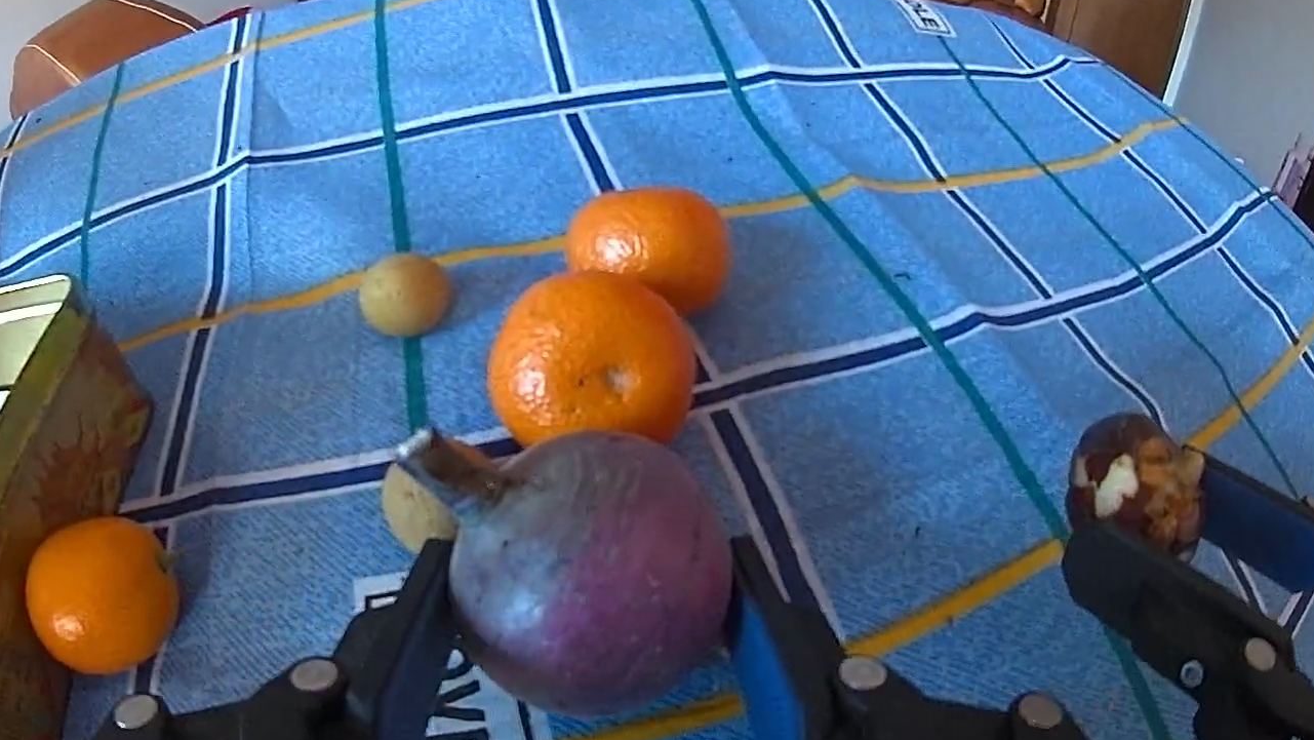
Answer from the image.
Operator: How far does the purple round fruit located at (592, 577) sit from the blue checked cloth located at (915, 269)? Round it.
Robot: Roughly 17 centimetres
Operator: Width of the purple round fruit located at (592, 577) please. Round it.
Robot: Roughly 5 centimetres
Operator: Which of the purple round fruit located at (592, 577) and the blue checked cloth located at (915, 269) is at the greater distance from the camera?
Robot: The blue checked cloth
